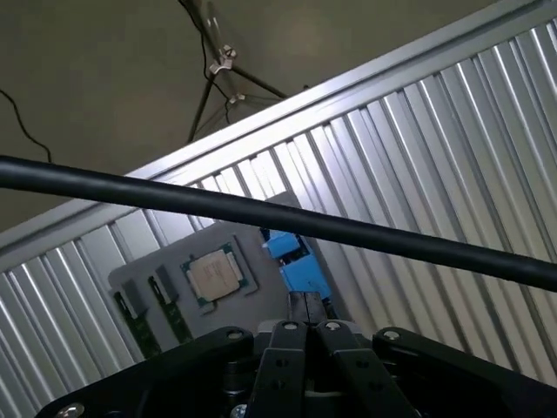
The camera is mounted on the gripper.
How far from pixel (171, 47) is pixel (43, 261)?
(A) 0.475 m
(B) 1.036 m
(C) 0.702 m
B

Tell me how far into the scene pixel (418, 155) sits, measured from the camera.
(A) 0.744 m
(B) 0.344 m
B

At what distance from the camera does pixel (43, 261) appear?
(A) 0.063 m
(B) 0.350 m
(C) 0.112 m
(D) 0.197 m
B

i need the depth for pixel (256, 24)
(A) 0.566 m
(B) 2.454 m
(C) 1.178 m
C

